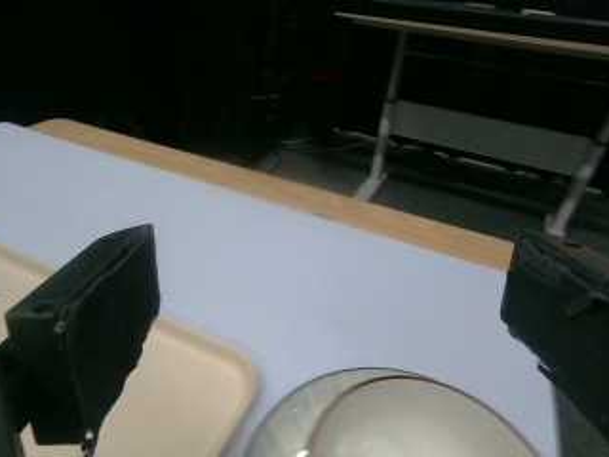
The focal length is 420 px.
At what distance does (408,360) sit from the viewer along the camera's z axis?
33.2 centimetres

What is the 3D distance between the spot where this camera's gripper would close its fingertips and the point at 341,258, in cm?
32.5

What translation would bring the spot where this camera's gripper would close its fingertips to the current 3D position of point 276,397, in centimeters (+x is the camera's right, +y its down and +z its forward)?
(-2.4, 11.4, 18.2)

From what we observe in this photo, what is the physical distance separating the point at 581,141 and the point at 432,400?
1624 mm

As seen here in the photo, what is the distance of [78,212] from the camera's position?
1.508 feet

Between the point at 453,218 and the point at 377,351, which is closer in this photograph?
the point at 377,351

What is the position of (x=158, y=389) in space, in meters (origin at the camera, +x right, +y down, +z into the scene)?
(-0.103, 0.113, 0.287)

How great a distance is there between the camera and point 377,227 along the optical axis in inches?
20.54

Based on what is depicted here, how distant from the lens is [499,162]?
6.870 ft

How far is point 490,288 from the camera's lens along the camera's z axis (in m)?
0.414

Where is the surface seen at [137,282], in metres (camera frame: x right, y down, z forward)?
(-0.032, 0.011, 0.079)

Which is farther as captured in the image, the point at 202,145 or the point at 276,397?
the point at 202,145

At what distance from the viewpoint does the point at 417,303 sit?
388 mm

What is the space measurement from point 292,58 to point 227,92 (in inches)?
26.30

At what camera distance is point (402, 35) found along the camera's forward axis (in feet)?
5.045

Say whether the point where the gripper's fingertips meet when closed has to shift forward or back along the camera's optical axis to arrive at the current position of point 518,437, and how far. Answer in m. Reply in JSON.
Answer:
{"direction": "forward", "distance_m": 0.100}

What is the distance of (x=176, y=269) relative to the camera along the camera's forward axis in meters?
0.397

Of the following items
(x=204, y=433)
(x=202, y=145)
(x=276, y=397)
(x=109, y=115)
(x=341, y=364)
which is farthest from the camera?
(x=202, y=145)

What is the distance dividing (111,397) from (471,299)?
383mm

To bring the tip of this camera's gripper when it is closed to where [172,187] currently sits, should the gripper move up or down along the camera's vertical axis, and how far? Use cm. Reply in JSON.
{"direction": "up", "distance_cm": 5.9}

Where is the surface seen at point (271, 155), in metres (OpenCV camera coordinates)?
(-0.167, -0.363, 2.045)

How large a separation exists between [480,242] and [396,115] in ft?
4.377

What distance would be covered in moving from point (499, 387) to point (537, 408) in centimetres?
2.7

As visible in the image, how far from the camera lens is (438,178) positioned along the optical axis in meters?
2.005

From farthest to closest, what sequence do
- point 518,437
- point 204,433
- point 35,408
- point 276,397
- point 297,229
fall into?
1. point 297,229
2. point 276,397
3. point 204,433
4. point 518,437
5. point 35,408

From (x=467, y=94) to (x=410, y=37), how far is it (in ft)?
1.495
